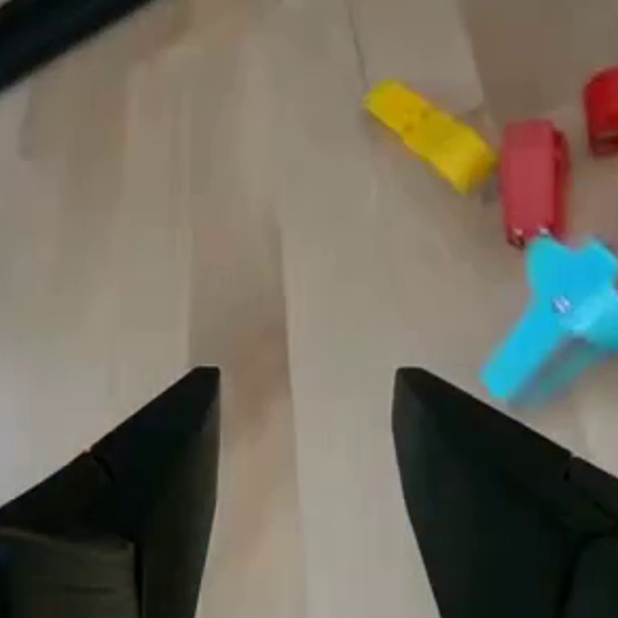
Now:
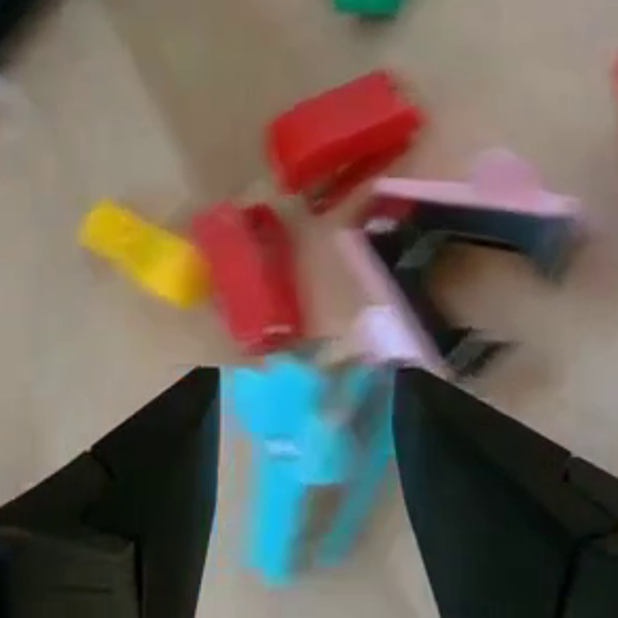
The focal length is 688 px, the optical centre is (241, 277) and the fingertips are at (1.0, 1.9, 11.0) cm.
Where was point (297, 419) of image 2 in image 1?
[590, 290]
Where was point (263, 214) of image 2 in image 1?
[559, 139]
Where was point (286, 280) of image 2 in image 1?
[559, 194]
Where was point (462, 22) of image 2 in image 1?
out of view
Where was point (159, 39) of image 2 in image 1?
out of view
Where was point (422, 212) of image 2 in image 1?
out of view
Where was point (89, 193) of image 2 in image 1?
[376, 69]
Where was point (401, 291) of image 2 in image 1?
out of view
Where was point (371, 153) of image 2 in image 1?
out of view
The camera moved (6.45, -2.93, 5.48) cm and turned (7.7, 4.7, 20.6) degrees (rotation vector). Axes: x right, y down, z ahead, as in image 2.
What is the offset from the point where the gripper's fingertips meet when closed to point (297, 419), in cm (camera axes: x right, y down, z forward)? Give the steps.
Match in image 1: (590, 290)
Lens distortion: small
Without the rotation = (590, 290) rotated by (-7.7, -4.7, -20.6) degrees = (522, 269)
Shift in x = 522 − 297 = 225 px
Pixels from centre = 522 − 241 = 281 px
Depth = (focal length × move right − pixels from centre × move ahead) ÷ shift = (688 × 6.45 − 281 × 5.48) ÷ 225 = (4437.6 − 1539.88) ÷ 225 = 2897.72 ÷ 225 = 12.9 cm
Right of the camera = (x − centre x) × depth ÷ focal length = (297 − 241) × 12.9 ÷ 688 = 1.1 cm
Down from the camera = (y − centre y) × depth ÷ focal length = (419 − 277) × 12.9 ÷ 688 = 2.7 cm
From the fingertips = (right, down, depth) − fingertips = (1.1, 2.7, 12.9) − (1.0, 1.9, 11.0) = (0.1, 0.8, 1.9) cm
If I closed now, would that point be between the fingertips? no
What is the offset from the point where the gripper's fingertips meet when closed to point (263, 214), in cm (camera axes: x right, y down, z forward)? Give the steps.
Match in image 1: (559, 139)
Lens distortion: small
Without the rotation = (559, 139) rotated by (-7.7, -4.7, -20.6) degrees = (438, 147)
Shift in x = 438 − 263 = 175 px
Pixels from centre = 438 − 241 = 197 px
Depth = (focal length × move right − pixels from centre × move ahead) ÷ shift = (688 × 6.45 − 197 × 5.48) ÷ 175 = (4437.6 − 1079.56) ÷ 175 = 3358.04 ÷ 175 = 19.2 cm
Right of the camera = (x − centre x) × depth ÷ focal length = (263 − 241) × 19.2 ÷ 688 = 0.6 cm
Down from the camera = (y − centre y) × depth ÷ focal length = (214 − 277) × 19.2 ÷ 688 = -1.8 cm
From the fingertips = (right, down, depth) − fingertips = (0.6, -1.8, 19.2) − (1.0, 1.9, 11.0) = (-0.4, -3.7, 8.2) cm
If I closed now, would that point be between the fingertips? no
